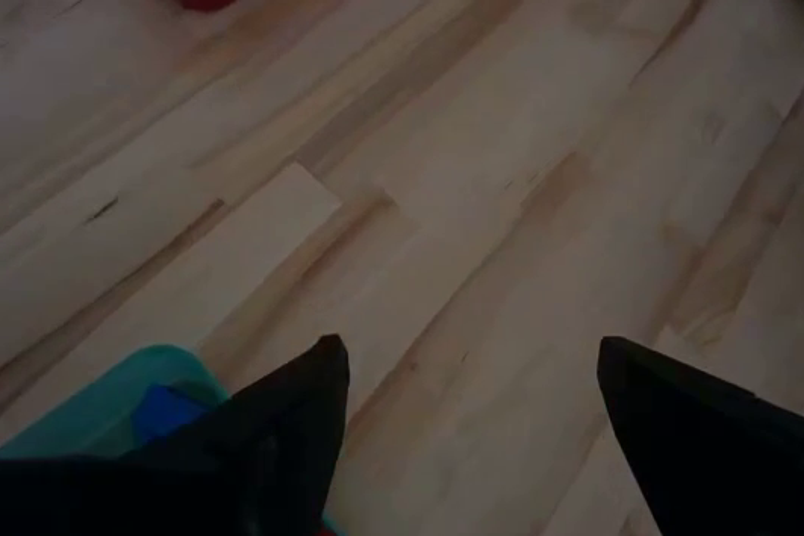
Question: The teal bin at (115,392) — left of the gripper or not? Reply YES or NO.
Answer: YES

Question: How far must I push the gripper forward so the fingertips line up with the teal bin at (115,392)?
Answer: 87 mm

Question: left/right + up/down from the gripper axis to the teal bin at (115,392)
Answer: left 152 mm; down 66 mm

